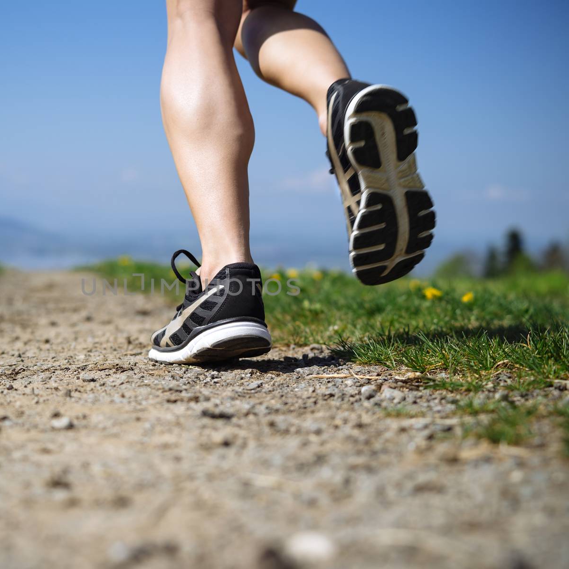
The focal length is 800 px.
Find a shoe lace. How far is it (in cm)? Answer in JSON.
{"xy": [178, 273], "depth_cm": 94.3}
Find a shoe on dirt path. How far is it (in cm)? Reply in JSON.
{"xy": [378, 179], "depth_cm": 81.7}
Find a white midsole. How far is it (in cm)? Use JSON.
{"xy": [211, 340], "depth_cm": 84.5}
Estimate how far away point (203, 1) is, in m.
0.866
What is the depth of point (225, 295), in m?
0.846
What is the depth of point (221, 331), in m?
0.841
